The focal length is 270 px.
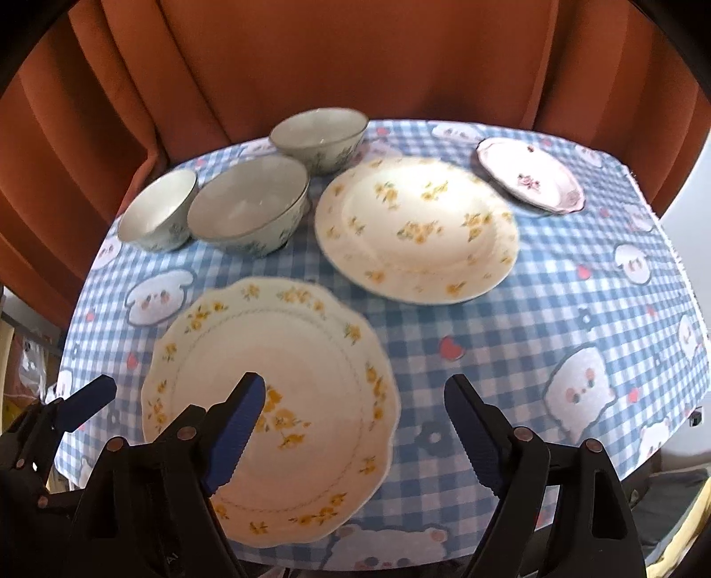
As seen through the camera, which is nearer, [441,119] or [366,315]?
[366,315]

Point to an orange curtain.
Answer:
(311,58)

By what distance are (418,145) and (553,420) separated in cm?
40.3

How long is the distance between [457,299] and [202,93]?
0.486 meters

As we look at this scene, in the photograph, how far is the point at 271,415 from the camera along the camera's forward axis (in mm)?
195

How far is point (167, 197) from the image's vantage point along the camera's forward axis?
28.5 centimetres

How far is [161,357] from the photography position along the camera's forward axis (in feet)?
0.636

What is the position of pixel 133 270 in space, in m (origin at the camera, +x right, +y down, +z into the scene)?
(-0.311, -0.049, 0.292)

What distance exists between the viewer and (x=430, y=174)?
0.286 meters

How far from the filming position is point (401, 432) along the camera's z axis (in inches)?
7.45

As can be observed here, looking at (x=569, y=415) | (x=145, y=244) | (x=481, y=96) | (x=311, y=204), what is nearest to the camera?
(x=569, y=415)

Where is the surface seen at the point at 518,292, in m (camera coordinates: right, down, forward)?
(0.164, -0.012, 0.237)

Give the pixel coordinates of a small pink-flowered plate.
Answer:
(529,174)

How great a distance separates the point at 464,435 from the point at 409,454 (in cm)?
11.5

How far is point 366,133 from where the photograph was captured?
15.32 inches

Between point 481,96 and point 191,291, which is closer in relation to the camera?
point 191,291

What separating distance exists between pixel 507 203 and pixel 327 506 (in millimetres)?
372

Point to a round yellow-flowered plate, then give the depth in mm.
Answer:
[418, 227], 272 mm

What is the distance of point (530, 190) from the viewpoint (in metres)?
0.300

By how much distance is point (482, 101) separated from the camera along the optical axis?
345mm
